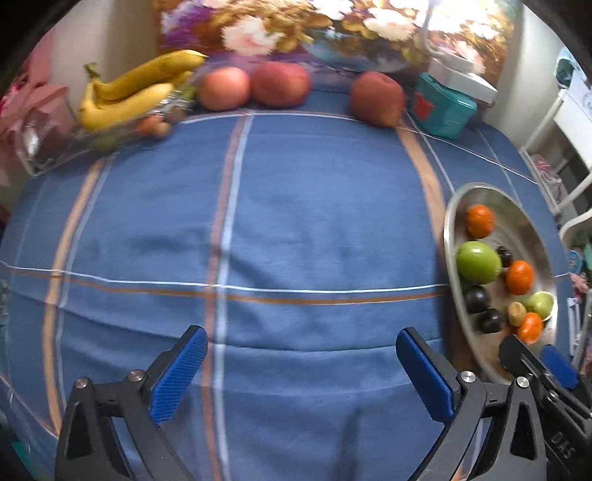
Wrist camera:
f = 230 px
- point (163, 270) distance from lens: 163 mm.
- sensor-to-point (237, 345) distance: 149 mm.
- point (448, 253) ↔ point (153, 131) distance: 345 mm.
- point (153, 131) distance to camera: 208 mm.
